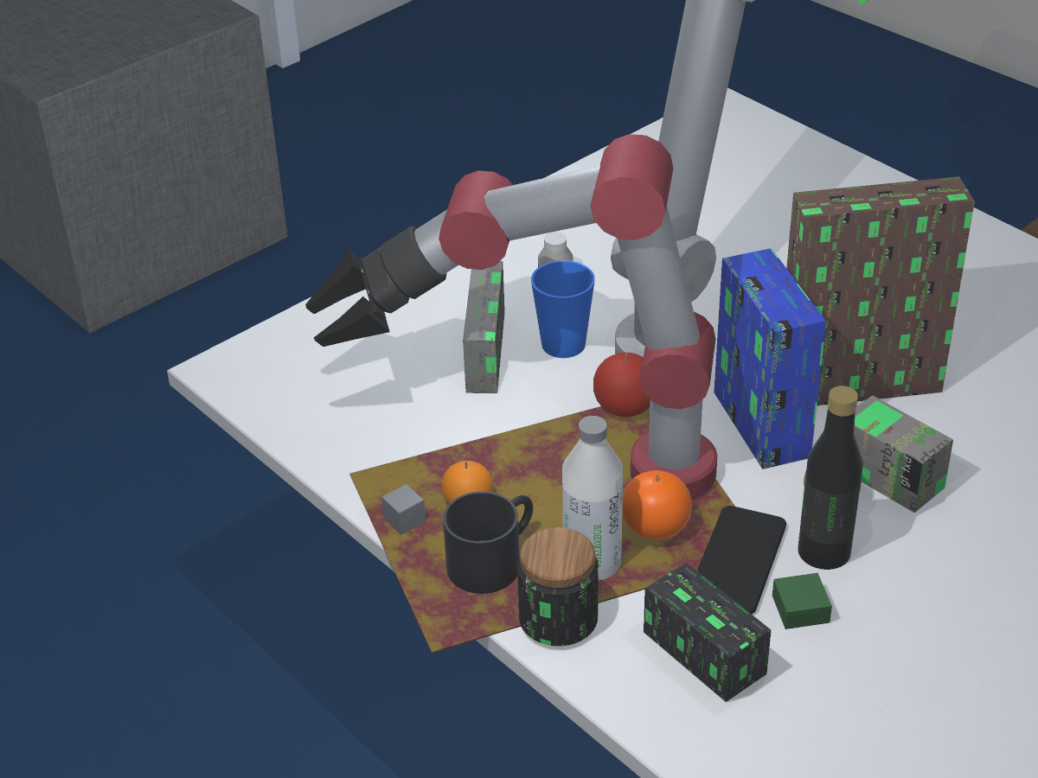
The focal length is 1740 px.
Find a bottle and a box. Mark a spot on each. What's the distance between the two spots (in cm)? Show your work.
Bottle: at (595, 494), depth: about 186.7 cm
Box: at (768, 357), depth: about 199.3 cm
Difference across the image: about 25.2 cm
Depth difference = 199.3 - 186.7 = 12.6 cm
Total distance = sqrt(difference across the image^2 + depth difference^2) = sqrt(25.2^2 + 12.6^2) = 28.2 cm
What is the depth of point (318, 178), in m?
4.303
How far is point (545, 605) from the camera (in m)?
1.833
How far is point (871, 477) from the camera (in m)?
2.053
